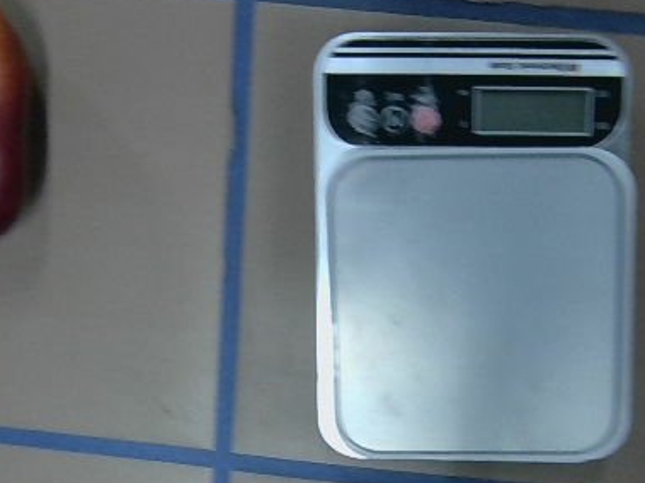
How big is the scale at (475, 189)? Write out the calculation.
True size: about 20.0 cm
Edge pixels: (473, 34), (473, 458)
Size in the image = 458 - 34 = 424 px
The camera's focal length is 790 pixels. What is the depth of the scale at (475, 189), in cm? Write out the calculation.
Distance = focal length * true size / size in the image = 790 * 20.0 / 424 = 37.3 cm
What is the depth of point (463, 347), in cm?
37.7
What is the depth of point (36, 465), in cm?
42.9
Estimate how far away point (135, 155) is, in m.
0.399
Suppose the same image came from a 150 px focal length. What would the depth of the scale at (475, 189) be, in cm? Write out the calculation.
Distance = focal length * true size / size in the image = 150 * 20.0 / 424 = 7.1 cm
